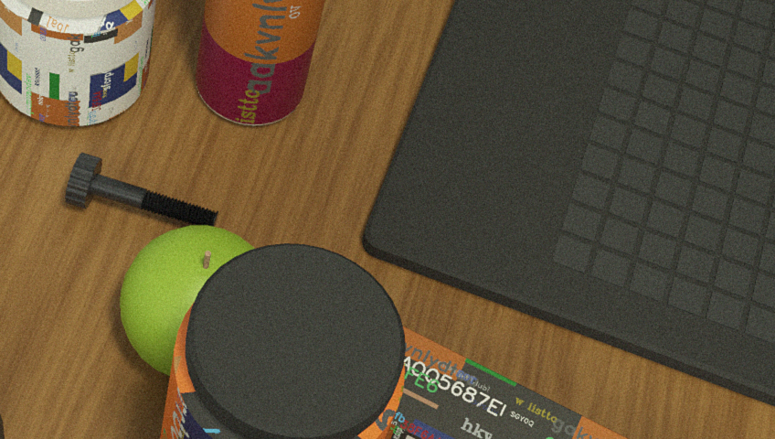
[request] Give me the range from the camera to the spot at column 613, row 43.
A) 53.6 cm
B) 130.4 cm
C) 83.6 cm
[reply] C) 83.6 cm
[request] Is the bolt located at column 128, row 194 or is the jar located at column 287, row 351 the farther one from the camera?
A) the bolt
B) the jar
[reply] A) the bolt
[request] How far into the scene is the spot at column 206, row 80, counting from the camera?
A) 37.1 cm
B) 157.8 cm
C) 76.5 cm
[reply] C) 76.5 cm
